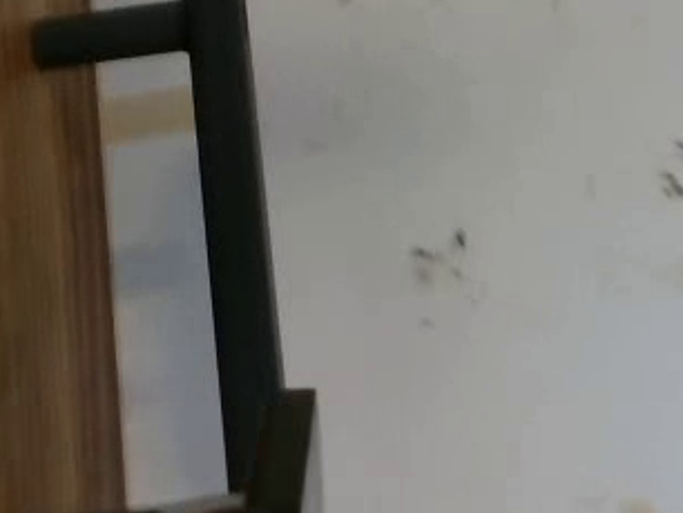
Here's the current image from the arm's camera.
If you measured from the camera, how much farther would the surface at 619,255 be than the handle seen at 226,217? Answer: 5.5 cm
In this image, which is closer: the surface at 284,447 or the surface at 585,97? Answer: the surface at 284,447
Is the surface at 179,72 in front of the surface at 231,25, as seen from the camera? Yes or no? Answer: no
